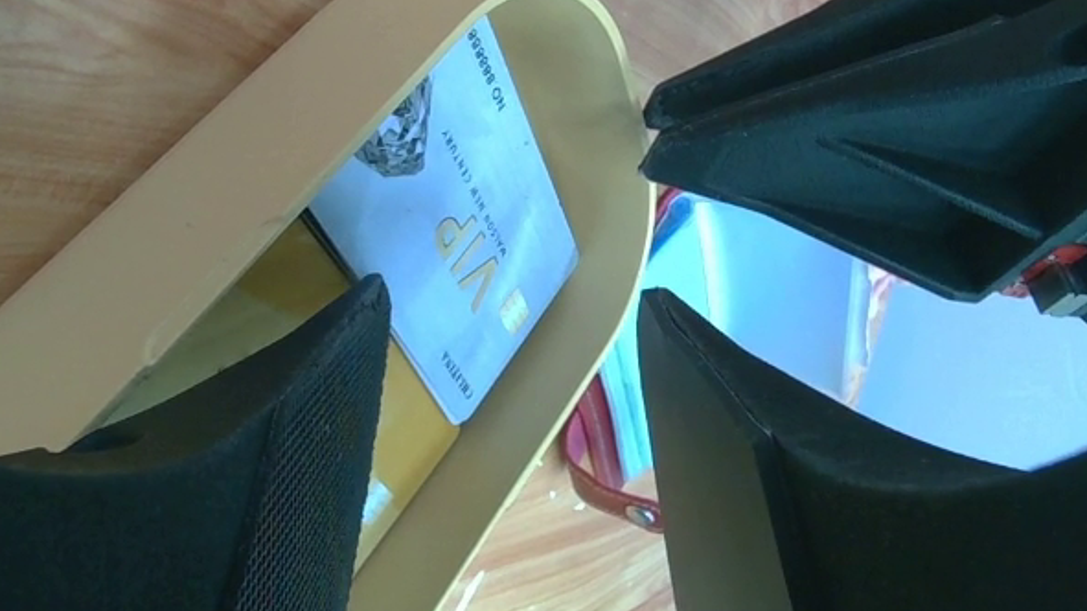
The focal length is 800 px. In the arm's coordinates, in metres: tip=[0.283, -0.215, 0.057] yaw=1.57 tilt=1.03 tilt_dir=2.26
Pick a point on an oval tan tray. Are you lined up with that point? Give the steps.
Oval tan tray: pixel (26, 385)
Going straight down, the gripper lands at: (425, 272)
Error right in the picture ≈ -0.076 m
Error up in the picture ≈ 0.008 m, ignoring height (the point only appears below the landing spot because of the viewpoint)
Picture right, in the arm's axes = (cos(yaw), sin(yaw)) = (cos(1.57), sin(1.57)) = (0.001, 1.000)
Picture up, in the arm's axes = (-sin(yaw), cos(yaw)) = (-1.000, 0.001)
Move = error right * picture right + error up * picture up = -0.076 * (0.001, 1.000) + 0.008 * (-1.000, 0.001) = (-0.008, -0.076) m
New position = tip + move = (0.283, -0.215) + (-0.008, -0.076) = (0.275, -0.291) m
Length of the move = sqrt((-0.008)^2 + (-0.076)^2) = 0.076 m
Lined up (within 0.02 m)? 0.076 >= 0.02, so no
